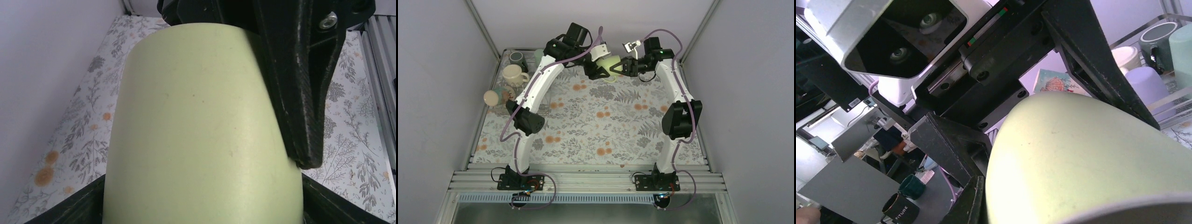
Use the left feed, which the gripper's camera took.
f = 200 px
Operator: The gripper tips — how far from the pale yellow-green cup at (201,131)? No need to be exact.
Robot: 4 cm
